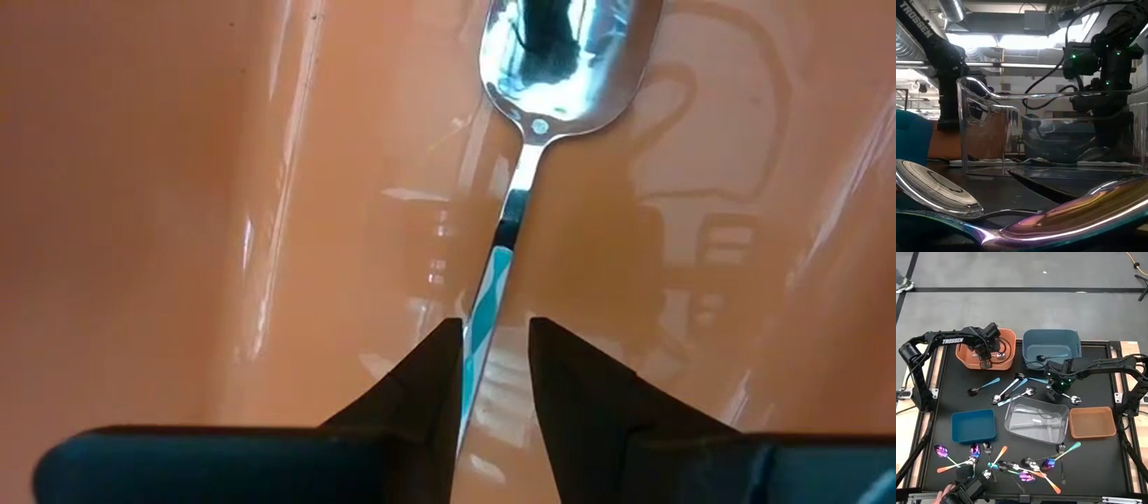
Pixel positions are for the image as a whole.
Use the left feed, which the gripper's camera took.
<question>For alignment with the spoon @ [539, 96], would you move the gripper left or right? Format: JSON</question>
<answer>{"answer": "right"}</answer>
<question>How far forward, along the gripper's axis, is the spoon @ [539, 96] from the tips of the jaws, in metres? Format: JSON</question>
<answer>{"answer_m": 0.022}</answer>
